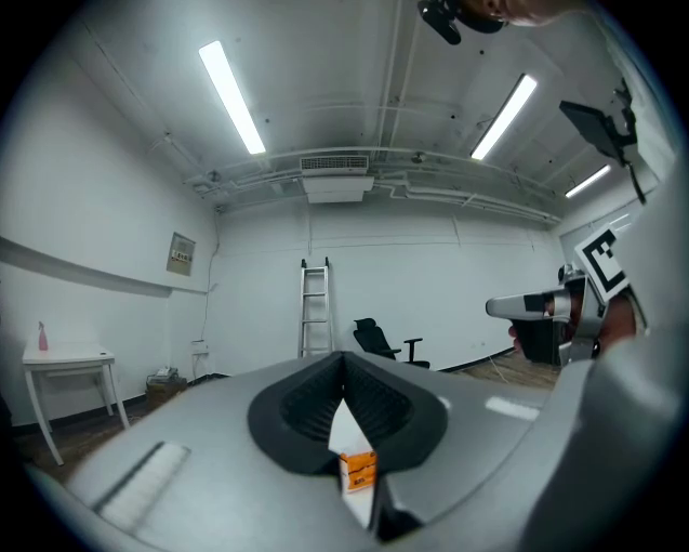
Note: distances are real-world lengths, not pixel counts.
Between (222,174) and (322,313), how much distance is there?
2387 mm

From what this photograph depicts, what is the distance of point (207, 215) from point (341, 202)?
214.0 cm

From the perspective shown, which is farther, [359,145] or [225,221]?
[225,221]

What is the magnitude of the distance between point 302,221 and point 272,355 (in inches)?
77.41

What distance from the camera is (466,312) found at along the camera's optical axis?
2094 mm

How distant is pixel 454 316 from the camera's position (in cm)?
208.2

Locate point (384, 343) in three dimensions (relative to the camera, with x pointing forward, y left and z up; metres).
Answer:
(1.852, -0.488, -0.819)

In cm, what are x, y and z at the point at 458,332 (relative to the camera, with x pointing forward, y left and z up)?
(203.4, -166.1, -82.3)

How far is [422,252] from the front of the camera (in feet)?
7.486

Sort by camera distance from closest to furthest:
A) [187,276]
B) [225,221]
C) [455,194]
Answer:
[187,276], [455,194], [225,221]

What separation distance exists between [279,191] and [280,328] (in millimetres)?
2031

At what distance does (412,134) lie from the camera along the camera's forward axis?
1.757 meters

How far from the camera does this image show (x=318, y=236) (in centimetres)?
229.6

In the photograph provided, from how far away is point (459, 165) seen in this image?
2.005 m

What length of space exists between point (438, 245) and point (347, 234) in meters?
1.421

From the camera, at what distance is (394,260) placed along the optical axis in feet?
7.371

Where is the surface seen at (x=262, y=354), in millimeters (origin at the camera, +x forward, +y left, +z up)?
(1918, 1107, -1067)

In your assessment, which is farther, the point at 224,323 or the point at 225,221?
the point at 225,221

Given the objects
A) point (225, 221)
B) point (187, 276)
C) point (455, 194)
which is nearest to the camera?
point (187, 276)

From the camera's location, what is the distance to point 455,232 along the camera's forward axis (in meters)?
2.374

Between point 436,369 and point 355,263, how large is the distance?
190.8 centimetres

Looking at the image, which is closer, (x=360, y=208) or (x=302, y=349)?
(x=302, y=349)

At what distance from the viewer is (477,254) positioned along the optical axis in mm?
2293
